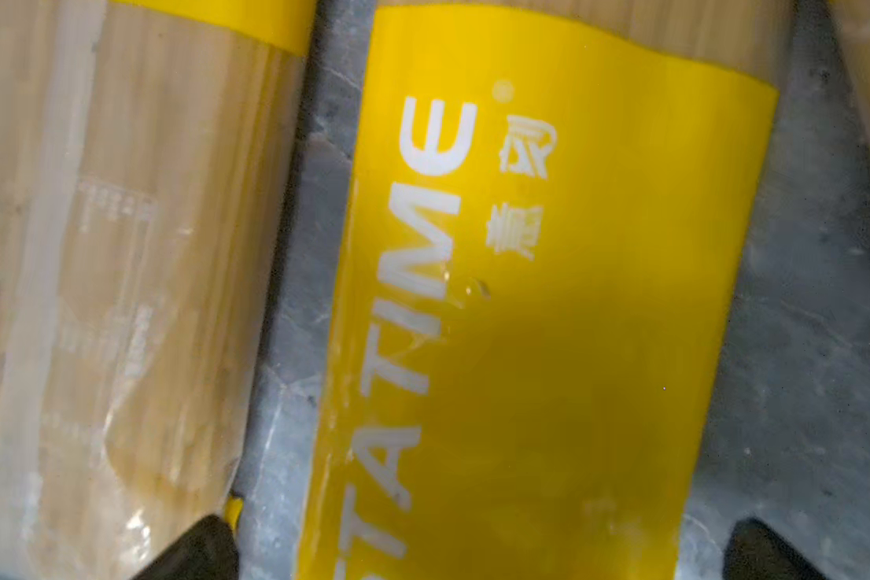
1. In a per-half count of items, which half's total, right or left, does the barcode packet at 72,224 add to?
left
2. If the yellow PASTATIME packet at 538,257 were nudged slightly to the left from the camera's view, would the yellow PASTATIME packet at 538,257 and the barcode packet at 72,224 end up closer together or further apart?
closer together
